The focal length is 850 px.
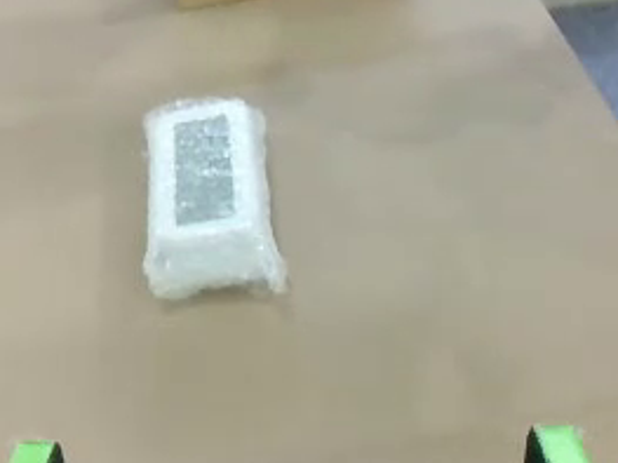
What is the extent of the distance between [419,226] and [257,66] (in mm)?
242

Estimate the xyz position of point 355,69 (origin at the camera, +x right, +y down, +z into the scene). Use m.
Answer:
(0.041, -0.142, 0.742)

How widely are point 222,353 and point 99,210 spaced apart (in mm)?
176

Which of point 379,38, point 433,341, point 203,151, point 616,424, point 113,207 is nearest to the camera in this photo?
point 616,424

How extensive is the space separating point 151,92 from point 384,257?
0.285m

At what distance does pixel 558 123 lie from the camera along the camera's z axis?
2.203 ft

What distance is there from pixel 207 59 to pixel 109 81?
9.4 centimetres

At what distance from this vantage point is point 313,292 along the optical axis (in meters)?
0.581

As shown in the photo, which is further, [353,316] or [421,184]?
[421,184]

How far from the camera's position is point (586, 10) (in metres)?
2.297

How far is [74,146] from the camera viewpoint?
71.3cm

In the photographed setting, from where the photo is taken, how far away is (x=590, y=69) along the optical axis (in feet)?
6.954

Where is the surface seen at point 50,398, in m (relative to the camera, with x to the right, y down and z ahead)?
(-0.170, 0.111, 0.542)

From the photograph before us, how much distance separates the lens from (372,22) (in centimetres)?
79.0

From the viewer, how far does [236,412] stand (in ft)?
1.723

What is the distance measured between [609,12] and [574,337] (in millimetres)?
1999

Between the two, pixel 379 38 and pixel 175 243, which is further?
pixel 379 38

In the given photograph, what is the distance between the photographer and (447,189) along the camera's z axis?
0.635 meters

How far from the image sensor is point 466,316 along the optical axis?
555 mm

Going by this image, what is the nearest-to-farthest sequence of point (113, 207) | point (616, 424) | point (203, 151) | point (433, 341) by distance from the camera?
point (616, 424), point (433, 341), point (203, 151), point (113, 207)

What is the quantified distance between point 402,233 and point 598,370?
6.75 inches

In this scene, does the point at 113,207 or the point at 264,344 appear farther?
the point at 113,207

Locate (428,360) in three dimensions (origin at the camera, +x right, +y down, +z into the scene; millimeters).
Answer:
(76, 82, 536)
